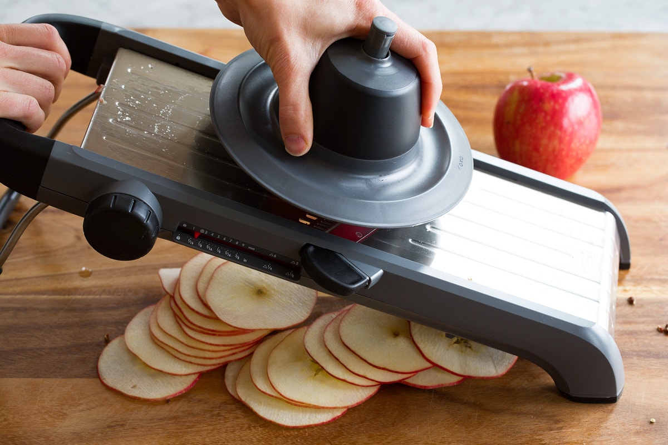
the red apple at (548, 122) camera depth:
77 cm
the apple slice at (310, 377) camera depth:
66 cm
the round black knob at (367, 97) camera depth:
58 cm
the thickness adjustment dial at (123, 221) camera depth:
58 cm
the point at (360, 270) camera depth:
60 cm
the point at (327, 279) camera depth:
59 cm
